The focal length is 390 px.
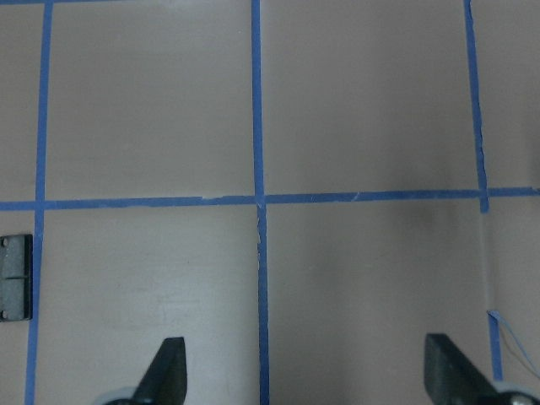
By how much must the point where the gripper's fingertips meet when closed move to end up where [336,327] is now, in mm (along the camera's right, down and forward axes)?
(54, 71, 247)

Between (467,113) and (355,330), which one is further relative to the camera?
(467,113)

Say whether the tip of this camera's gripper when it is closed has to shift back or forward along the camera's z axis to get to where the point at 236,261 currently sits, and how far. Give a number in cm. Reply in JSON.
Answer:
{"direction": "forward", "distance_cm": 25.5}

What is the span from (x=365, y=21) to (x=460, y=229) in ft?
0.842

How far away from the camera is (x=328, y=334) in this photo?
406mm

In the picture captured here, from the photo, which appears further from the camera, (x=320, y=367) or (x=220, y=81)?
(x=220, y=81)

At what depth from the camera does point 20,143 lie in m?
0.430

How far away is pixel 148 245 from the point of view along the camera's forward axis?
1.369 ft

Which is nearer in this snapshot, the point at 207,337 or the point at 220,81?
the point at 207,337

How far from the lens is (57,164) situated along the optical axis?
0.428 meters

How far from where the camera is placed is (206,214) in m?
0.421

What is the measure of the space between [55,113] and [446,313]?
476 mm

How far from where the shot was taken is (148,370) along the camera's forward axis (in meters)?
0.122

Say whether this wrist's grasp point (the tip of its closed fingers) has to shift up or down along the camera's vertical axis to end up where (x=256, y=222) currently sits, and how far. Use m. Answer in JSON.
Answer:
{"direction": "up", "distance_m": 0.038}

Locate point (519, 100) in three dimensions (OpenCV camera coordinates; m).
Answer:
(0.277, -0.116, 0.437)

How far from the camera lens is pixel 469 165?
42.8 cm

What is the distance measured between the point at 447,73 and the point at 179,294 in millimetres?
383

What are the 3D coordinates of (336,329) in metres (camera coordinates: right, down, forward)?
(0.067, 0.130, 0.407)

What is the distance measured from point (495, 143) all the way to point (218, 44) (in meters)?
0.329

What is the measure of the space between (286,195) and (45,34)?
0.332 meters

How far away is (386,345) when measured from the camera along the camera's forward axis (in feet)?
1.328

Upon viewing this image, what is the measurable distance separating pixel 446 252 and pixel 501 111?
17.1cm

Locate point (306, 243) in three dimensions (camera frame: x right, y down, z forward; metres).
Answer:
(0.037, 0.042, 0.418)

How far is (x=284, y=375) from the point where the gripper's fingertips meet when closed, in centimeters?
26.8

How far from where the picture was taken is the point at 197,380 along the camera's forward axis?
0.400 meters
